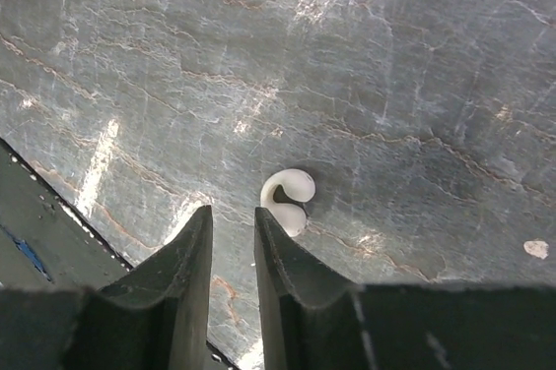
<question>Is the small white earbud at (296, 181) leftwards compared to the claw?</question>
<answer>Nope</answer>
